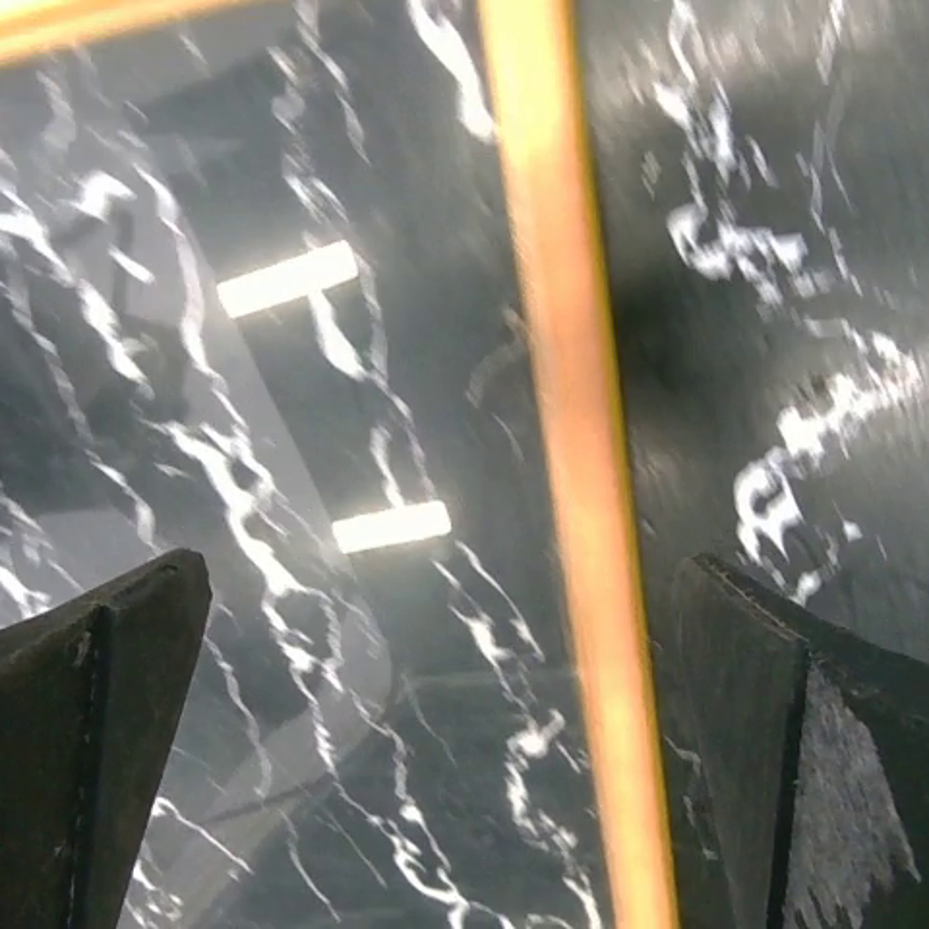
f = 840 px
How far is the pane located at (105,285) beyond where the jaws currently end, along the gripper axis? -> 118 millimeters
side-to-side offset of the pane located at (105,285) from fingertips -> Left: 100 millimeters
